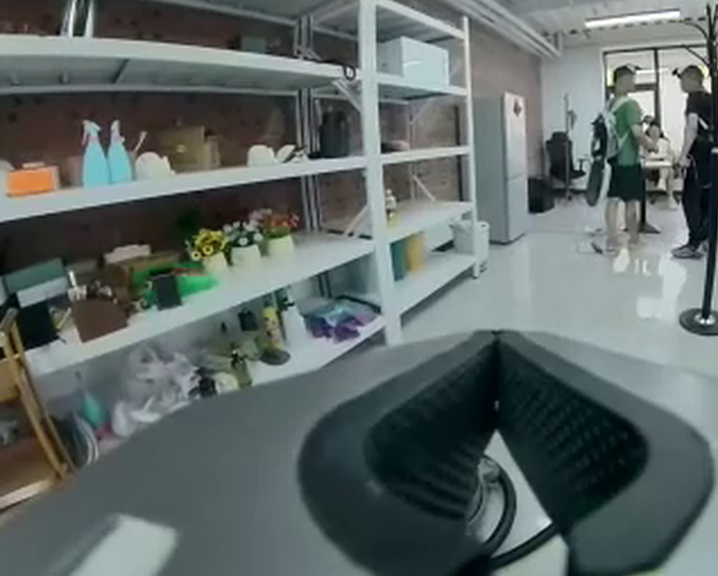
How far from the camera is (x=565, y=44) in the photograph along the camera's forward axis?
3.70 metres

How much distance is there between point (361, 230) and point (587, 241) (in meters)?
2.24

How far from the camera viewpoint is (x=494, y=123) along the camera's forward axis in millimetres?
2596

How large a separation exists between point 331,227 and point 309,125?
597 millimetres

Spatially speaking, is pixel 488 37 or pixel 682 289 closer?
pixel 682 289

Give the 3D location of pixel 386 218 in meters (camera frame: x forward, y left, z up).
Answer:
(1.685, -0.122, 0.330)

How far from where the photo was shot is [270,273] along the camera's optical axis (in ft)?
4.70

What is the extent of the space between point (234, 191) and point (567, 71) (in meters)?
5.12

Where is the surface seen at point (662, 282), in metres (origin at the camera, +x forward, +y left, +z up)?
(1.701, -1.923, -0.102)

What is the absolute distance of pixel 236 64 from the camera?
1.04 m

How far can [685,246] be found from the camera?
77.25 inches

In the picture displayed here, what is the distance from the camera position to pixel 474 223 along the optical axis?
2.30 m

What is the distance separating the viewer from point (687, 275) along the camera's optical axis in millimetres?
1662

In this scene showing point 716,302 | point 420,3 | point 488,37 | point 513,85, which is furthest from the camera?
point 513,85

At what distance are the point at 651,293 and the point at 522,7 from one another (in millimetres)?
3502

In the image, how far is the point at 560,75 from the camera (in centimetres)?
398.4

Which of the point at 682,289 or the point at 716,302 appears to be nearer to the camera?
the point at 716,302

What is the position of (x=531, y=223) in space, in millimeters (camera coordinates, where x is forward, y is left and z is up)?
(3523, -1912, 668)

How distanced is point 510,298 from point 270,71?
1813 mm

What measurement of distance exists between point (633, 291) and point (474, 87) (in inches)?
105.23

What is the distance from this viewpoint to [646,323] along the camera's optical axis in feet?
4.66

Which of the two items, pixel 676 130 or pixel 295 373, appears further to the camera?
pixel 676 130

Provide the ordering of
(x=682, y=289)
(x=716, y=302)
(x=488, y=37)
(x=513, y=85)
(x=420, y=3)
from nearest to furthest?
(x=716, y=302) → (x=682, y=289) → (x=420, y=3) → (x=488, y=37) → (x=513, y=85)
